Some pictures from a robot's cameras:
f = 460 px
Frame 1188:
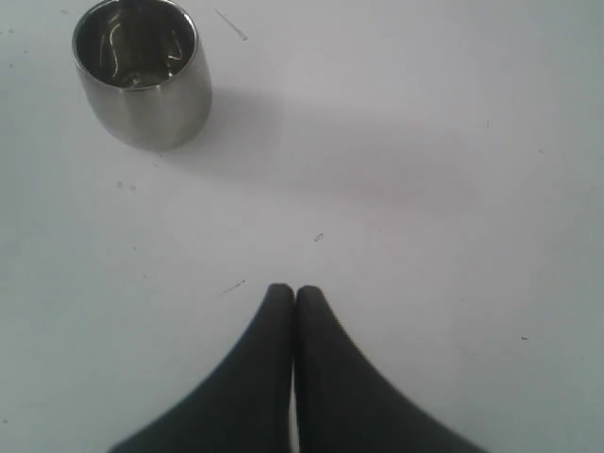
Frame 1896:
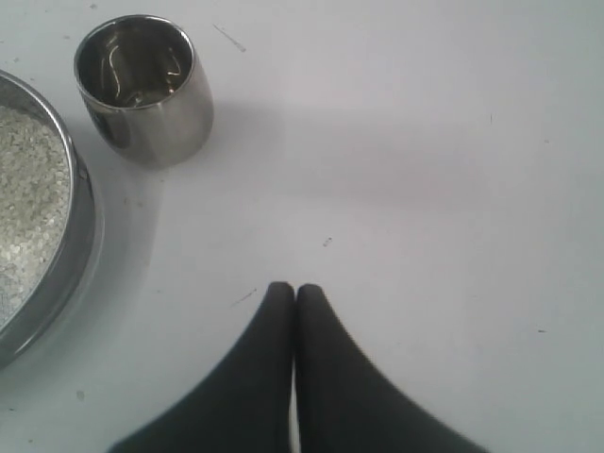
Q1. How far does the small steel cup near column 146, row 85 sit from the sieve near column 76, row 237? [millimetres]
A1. 125

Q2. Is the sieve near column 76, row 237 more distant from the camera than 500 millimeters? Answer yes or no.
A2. no

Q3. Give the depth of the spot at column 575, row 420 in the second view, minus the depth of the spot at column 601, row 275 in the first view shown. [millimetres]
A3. -48

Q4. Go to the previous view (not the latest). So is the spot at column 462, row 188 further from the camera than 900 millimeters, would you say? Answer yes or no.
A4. no

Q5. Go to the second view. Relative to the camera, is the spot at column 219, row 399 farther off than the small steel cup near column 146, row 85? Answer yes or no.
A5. no

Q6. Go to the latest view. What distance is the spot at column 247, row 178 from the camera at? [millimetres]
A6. 344

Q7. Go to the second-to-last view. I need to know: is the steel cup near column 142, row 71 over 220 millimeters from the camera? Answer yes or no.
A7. yes

